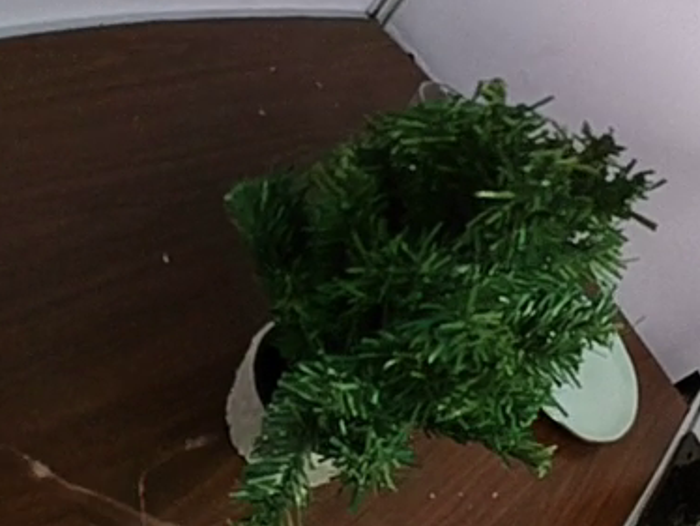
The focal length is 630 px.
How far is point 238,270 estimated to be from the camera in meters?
0.488

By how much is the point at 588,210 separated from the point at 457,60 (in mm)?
686

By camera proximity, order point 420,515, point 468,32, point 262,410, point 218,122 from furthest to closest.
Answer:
point 468,32, point 218,122, point 420,515, point 262,410

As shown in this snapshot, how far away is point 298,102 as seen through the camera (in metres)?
0.667

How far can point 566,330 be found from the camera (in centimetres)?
29.3

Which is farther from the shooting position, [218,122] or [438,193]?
[218,122]

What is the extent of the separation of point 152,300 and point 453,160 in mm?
269

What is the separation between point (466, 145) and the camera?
238 mm

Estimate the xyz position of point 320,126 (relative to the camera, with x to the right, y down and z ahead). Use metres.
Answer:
(-0.031, -0.145, 0.661)

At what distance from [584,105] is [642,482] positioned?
18.96 inches

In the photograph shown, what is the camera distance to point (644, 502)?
1.859 feet

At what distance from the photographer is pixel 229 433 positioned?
0.400 m

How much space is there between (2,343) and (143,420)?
0.104 metres

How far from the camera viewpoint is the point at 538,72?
0.813m

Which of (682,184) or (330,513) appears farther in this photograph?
(682,184)

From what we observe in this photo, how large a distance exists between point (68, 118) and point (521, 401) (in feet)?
1.403

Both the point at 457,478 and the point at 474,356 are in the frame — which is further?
the point at 457,478

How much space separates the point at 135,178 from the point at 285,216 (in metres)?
0.231

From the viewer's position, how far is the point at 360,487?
24.1 centimetres

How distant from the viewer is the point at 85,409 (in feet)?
1.182

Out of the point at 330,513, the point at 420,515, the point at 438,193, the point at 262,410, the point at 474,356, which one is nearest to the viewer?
the point at 474,356

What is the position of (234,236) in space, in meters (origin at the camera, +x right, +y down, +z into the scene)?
(-0.093, -0.022, 0.507)

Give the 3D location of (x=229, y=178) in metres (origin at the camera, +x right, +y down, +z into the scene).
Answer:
(-0.105, -0.075, 0.543)
